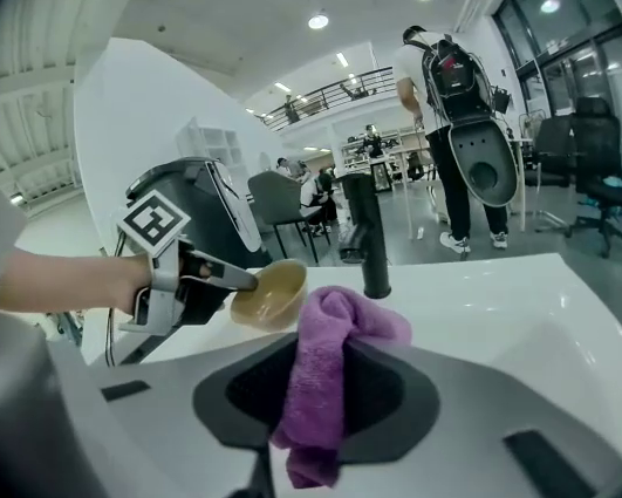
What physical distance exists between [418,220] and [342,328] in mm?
1845

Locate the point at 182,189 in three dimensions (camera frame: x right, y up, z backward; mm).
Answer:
(-703, 320, -815)

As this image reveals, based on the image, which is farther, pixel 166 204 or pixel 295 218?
pixel 295 218

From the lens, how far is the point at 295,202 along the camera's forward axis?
1.178 metres

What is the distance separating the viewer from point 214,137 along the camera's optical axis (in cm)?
192.5

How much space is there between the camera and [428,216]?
1.609m

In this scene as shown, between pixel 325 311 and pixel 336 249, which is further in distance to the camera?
pixel 336 249

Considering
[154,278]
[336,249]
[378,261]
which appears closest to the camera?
[154,278]

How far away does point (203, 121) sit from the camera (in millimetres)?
1781

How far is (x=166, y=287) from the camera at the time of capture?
0.524 feet

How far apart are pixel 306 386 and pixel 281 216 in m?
1.213

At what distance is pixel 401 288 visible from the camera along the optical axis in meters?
0.239

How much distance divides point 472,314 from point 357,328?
0.170 m

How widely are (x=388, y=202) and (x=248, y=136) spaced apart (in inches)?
100.23

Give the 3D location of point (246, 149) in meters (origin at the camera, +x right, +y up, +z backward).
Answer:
(-1.047, 1.595, -2.533)

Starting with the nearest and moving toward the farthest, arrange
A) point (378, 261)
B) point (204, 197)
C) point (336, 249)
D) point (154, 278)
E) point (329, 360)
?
point (329, 360)
point (154, 278)
point (378, 261)
point (204, 197)
point (336, 249)

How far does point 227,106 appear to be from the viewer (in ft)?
7.089

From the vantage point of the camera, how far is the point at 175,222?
175 mm

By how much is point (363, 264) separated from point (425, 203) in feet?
7.592

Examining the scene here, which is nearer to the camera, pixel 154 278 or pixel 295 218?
pixel 154 278

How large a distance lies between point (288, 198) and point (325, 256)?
581 millimetres

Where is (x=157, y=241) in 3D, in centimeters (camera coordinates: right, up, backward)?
(-16.4, 0.7, -15.5)

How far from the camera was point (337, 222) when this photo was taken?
2223mm
